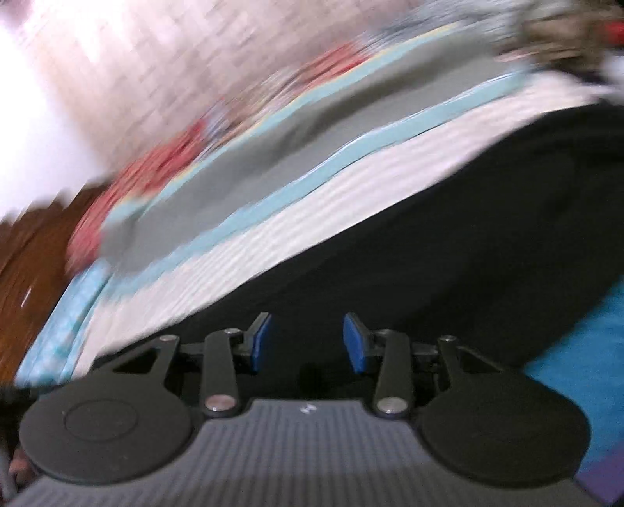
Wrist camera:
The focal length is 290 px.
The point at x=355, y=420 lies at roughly 2 in from the camera.
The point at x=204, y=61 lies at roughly 45 in from the camera.
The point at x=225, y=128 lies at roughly 41 in from the camera.
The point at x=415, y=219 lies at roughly 10 in from the camera.
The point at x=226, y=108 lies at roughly 42 in from the camera.
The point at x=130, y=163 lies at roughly 58 in from the camera.
